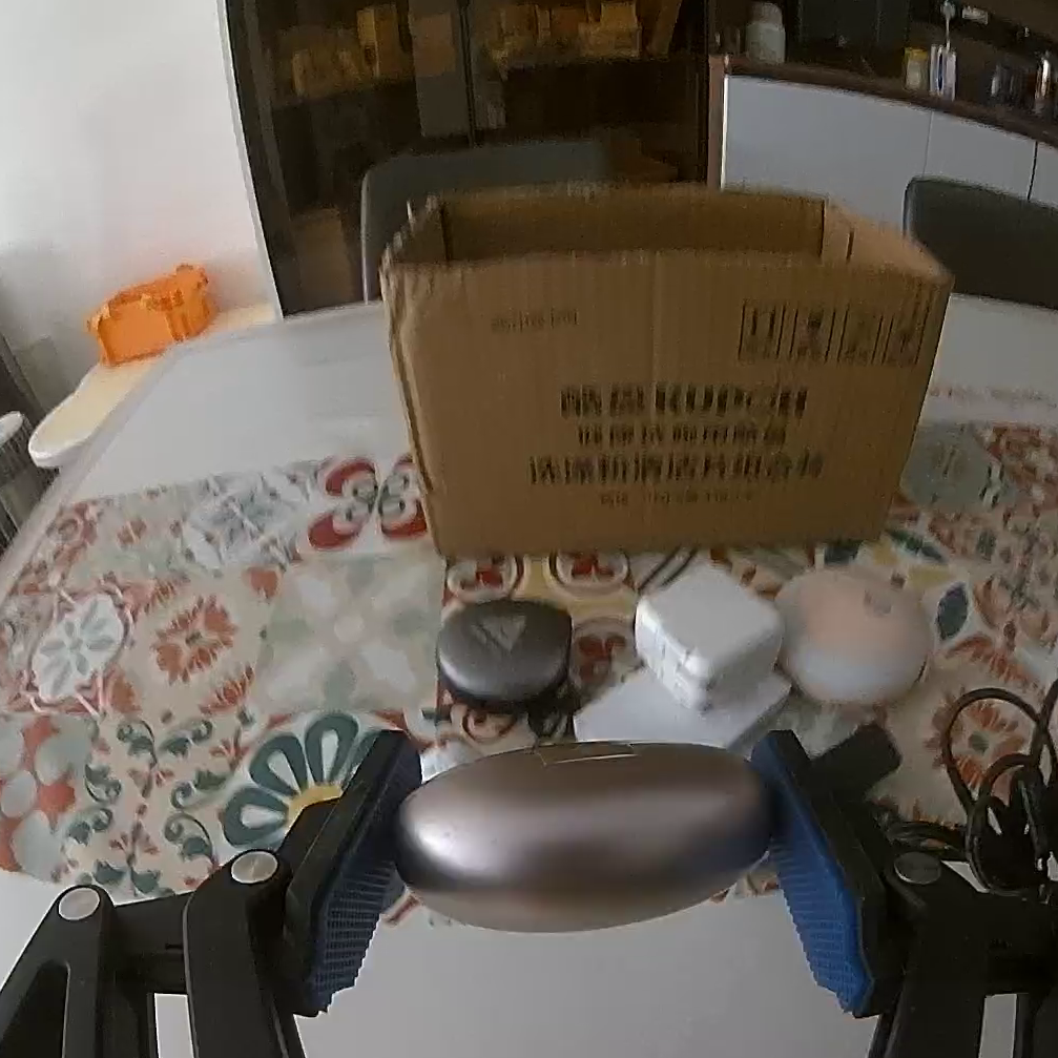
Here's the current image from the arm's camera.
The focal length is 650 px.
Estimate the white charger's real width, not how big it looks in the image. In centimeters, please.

5.1 cm

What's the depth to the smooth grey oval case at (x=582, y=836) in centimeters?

8.8 cm

